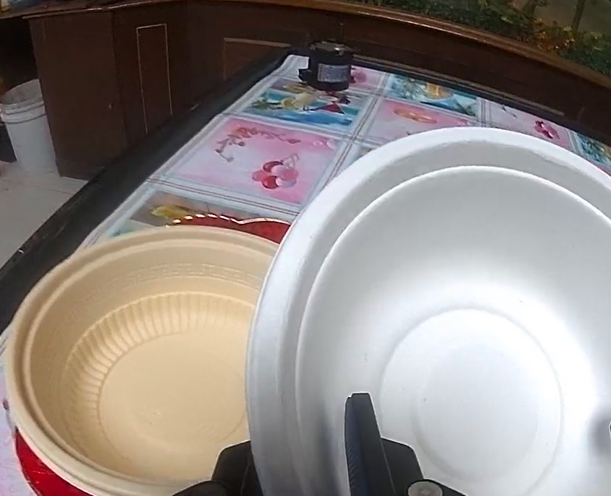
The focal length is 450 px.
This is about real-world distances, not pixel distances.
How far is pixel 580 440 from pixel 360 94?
515 millimetres

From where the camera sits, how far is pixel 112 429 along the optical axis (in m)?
0.169

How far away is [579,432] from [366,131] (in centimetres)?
40.3

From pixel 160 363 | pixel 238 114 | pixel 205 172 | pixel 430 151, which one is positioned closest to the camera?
pixel 430 151

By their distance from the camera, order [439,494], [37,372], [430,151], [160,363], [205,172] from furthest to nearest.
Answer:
[205,172]
[160,363]
[37,372]
[430,151]
[439,494]

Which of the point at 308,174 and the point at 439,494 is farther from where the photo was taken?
the point at 308,174

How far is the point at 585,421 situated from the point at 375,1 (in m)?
1.312

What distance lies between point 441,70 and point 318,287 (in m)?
1.284

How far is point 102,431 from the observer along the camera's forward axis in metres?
0.167

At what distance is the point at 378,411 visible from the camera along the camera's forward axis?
131mm

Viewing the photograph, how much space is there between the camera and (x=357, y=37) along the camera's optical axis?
3.996 feet

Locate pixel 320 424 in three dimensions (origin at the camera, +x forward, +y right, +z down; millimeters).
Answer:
(101, 3, 42)

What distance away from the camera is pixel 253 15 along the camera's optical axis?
125.0 cm

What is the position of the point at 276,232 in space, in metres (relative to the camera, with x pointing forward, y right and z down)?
(0.264, -0.017, -0.009)

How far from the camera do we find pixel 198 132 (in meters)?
0.453

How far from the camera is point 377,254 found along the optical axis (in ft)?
0.418

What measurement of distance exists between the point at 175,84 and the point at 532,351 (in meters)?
1.543

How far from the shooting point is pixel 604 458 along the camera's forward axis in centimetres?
11.8

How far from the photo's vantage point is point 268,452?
0.079 meters

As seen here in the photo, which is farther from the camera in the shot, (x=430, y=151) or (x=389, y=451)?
(x=430, y=151)

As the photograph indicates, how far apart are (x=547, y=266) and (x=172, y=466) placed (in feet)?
0.542

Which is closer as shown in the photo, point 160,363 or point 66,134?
point 160,363

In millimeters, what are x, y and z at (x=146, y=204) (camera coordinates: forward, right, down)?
(354, -132, -38)
